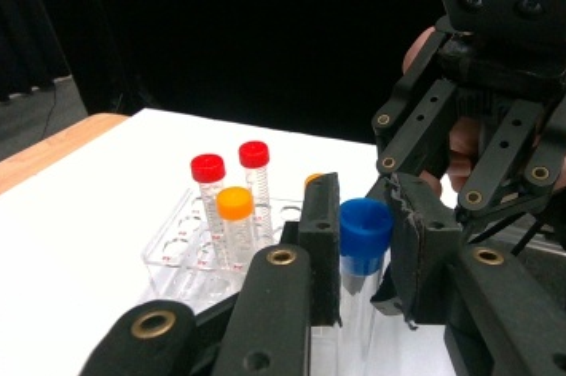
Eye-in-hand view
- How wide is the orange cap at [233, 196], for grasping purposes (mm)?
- 20 mm
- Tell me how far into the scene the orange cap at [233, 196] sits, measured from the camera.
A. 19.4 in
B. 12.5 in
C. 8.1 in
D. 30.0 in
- C
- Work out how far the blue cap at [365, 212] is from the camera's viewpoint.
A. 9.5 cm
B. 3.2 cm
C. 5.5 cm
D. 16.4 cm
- A
